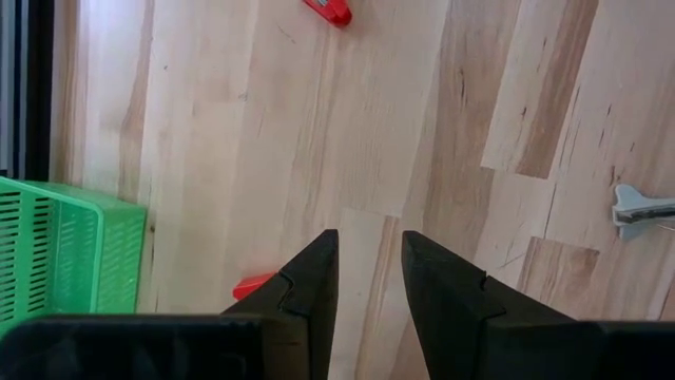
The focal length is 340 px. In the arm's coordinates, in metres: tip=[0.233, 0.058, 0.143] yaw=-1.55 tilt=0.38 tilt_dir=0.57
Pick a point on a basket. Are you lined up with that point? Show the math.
Basket: at (71, 230)
Going straight down, the gripper lands at: (395, 214)
Gap right in the image: about -0.295 m
Gap up in the image: about -0.018 m
Image right, in the arm's axes = (cos(yaw), sin(yaw)) = (cos(-1.55), sin(-1.55)) = (0.021, -1.000)
Image up, in the arm's axes = (-sin(yaw), cos(yaw)) = (1.000, 0.021)
Move = gap right * image right + gap up * image up = -0.295 * (0.021, -1.000) + (-0.018) * (1.000, 0.021) = (-0.024, 0.295) m
Goal = tip + move = (0.233, 0.058) + (-0.024, 0.295) = (0.209, 0.353) m
Distance to move = sqrt((-0.024)^2 + 0.295^2) = 0.296 m
Lined up (within 0.02 m)? 0.296 >= 0.02, so no
